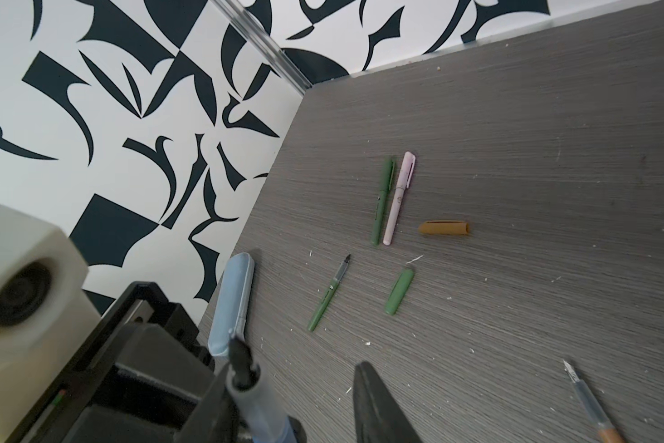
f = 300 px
Does `assert z(the orange-brown pen near <612, 440>) >= z(the dark green pen near <343, 268>)` pass, with z the distance along the camera's optical axis?
Options: no | yes
Answer: no
From the camera's perspective, should a hand pushing the dark green pen near <343, 268> sideways toward the gripper start on its left or right side?
Options: left | right
Answer: right
If the dark green pen near <343, 268> started tipping sideways toward the orange-brown pen near <612, 440>, which side of the dark green pen near <343, 268>, right or left as the camera sees it, would need a brace?
Options: right | left
Answer: right
In a left-right flipped copy of this image, is the gripper to the left or right of the orange-brown pen near <612, 440>?
Options: left | right
Answer: right
